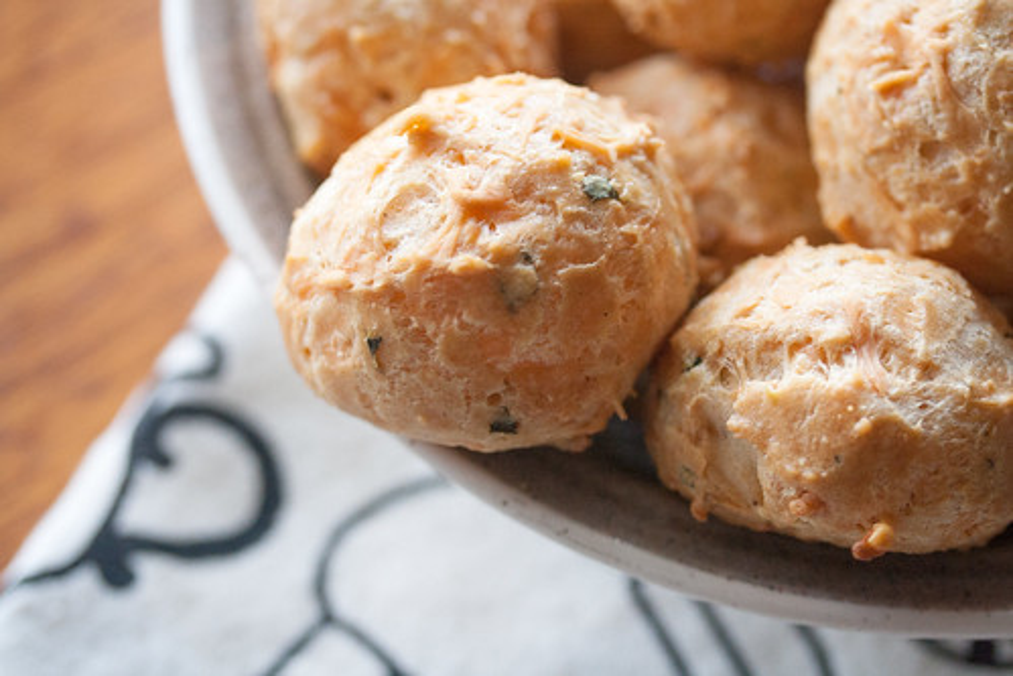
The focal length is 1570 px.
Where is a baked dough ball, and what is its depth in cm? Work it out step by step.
Pixel: (492, 266)
Edges: (293, 352), (674, 185)
Span in the image = sqrt((674 - 293)**2 + (352 - 185)**2) = 416 px
Real span ~ 5.3 cm
Distance = focal length * real span / span in the image = 1570 * 5.3 / 416 = 20.0 cm
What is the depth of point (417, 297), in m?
0.20
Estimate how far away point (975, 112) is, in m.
0.20
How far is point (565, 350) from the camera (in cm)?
19.8
